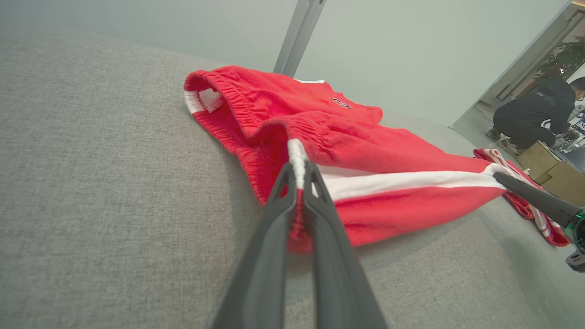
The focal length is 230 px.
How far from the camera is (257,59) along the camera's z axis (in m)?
0.634

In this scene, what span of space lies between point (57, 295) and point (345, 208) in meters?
0.148

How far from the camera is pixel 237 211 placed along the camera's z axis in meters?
0.157

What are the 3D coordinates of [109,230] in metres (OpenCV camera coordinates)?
(-0.099, 0.036, 0.120)

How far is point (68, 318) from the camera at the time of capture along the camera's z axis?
0.092 m

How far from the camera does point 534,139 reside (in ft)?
7.556

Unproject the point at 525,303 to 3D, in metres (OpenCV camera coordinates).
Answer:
(0.235, 0.142, 0.216)

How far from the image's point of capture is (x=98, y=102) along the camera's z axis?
17.6cm

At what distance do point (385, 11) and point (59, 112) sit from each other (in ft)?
2.526

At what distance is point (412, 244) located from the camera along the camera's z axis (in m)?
0.202

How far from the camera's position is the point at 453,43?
2.535 feet

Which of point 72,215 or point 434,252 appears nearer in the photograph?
point 72,215

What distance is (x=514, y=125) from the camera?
2.436 m

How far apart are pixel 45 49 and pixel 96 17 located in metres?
0.387

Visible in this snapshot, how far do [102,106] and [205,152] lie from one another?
9.1 centimetres

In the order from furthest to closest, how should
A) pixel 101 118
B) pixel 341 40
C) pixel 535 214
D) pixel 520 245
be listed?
pixel 341 40, pixel 535 214, pixel 520 245, pixel 101 118

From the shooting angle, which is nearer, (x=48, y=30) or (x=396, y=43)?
(x=48, y=30)
